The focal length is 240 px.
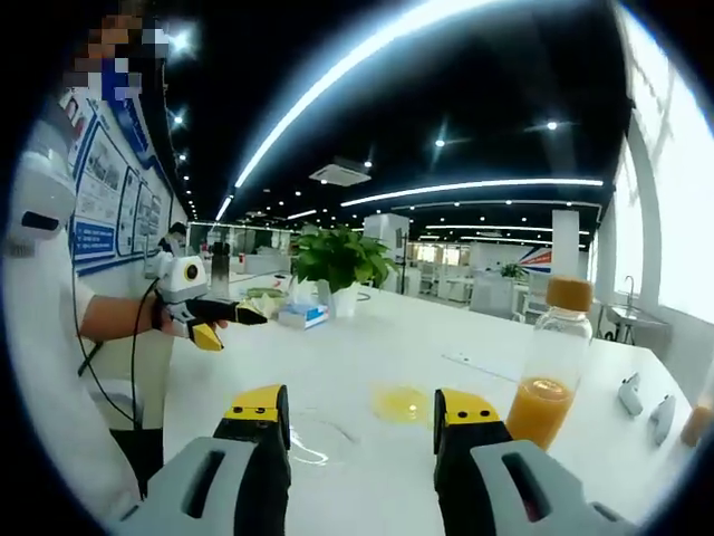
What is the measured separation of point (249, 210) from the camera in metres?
5.595

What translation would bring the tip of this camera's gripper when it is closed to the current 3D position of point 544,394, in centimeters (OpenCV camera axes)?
(14.8, 5.2, 2.0)

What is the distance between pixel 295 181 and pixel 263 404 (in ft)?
18.486

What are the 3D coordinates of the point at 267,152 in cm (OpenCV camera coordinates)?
(-184.5, -225.6, 362.1)

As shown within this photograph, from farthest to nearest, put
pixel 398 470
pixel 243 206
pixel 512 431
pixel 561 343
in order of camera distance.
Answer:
pixel 243 206, pixel 398 470, pixel 512 431, pixel 561 343

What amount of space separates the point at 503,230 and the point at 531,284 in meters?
2.812

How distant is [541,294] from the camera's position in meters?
2.279

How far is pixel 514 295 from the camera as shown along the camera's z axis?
2422 mm

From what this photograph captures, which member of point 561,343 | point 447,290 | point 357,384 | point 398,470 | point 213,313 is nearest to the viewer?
point 561,343

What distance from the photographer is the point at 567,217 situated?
3.263 metres

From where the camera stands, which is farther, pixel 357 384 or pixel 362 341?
pixel 362 341

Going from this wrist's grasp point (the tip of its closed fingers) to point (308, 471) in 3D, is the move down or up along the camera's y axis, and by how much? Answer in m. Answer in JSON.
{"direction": "down", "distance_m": 0.149}

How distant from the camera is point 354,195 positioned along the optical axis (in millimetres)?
5384

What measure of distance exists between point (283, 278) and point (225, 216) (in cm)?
540.5

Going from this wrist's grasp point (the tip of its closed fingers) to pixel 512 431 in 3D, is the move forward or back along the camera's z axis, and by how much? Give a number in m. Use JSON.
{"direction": "forward", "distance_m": 0.039}

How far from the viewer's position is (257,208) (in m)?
5.585

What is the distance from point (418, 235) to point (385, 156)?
226.2 centimetres

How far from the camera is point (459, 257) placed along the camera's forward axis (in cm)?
482.4

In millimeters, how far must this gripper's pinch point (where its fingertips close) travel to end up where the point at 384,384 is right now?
297

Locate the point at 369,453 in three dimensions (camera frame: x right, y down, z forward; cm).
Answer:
(0.2, 20.6, 21.8)

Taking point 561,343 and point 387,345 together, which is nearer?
point 561,343

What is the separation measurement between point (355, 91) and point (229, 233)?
4782 mm

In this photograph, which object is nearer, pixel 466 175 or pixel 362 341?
pixel 362 341

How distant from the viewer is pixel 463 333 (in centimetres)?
71.2

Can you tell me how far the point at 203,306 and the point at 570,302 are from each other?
0.454 metres

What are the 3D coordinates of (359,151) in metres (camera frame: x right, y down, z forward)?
(-0.141, -2.119, 3.636)

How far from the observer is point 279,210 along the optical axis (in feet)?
18.715
